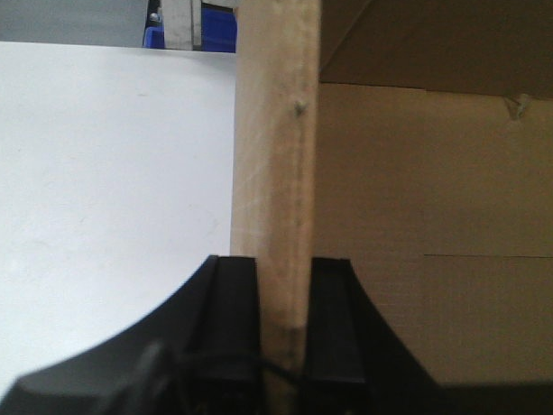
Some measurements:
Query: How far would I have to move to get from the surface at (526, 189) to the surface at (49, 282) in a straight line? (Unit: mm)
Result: 479 mm
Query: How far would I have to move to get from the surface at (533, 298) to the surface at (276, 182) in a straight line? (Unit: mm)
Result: 353 mm
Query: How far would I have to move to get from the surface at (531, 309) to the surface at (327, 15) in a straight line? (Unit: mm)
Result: 282 mm
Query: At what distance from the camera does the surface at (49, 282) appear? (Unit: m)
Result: 0.491 m
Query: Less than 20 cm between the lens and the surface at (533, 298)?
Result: No
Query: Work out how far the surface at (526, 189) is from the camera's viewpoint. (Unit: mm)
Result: 372 mm
